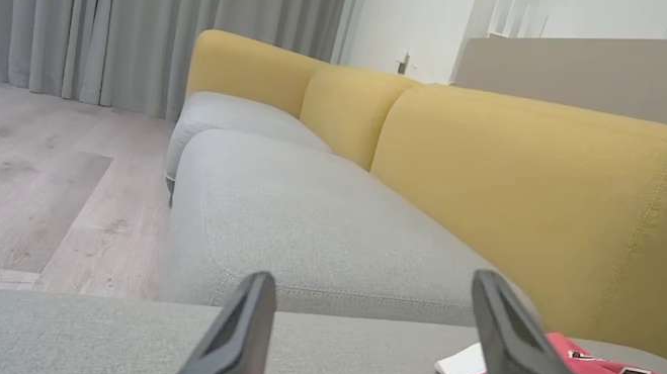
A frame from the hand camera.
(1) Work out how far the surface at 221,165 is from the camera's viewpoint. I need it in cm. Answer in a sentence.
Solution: In camera coordinates, the surface at 221,165 has a depth of 109.9 centimeters.
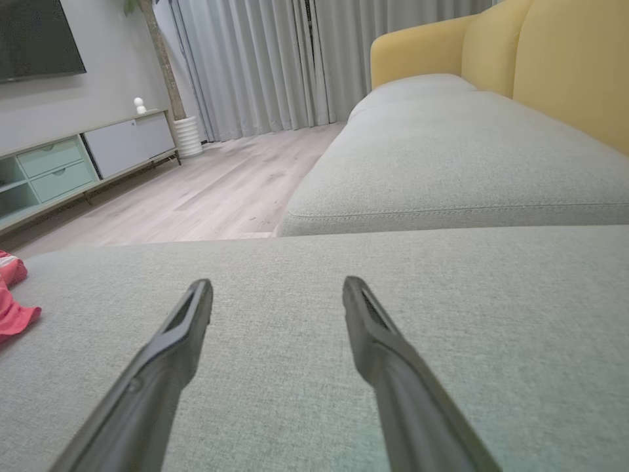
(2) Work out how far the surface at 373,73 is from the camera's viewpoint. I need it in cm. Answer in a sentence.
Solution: In camera coordinates, the surface at 373,73 has a depth of 257.7 centimeters.
